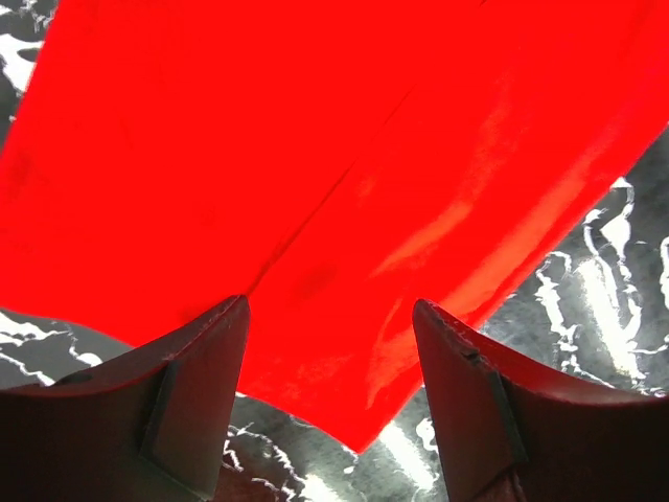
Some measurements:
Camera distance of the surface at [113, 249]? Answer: 17.9 cm
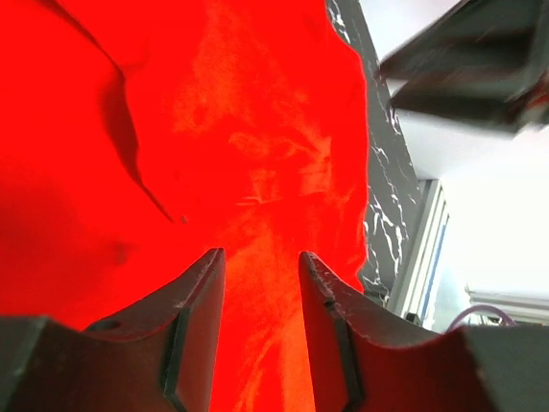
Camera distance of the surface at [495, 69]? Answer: 18.5 cm
